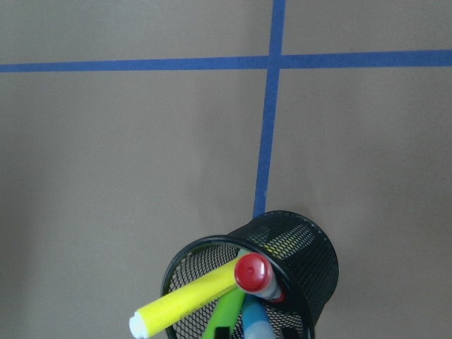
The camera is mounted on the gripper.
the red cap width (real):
20 millimetres.
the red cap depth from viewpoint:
168 millimetres.
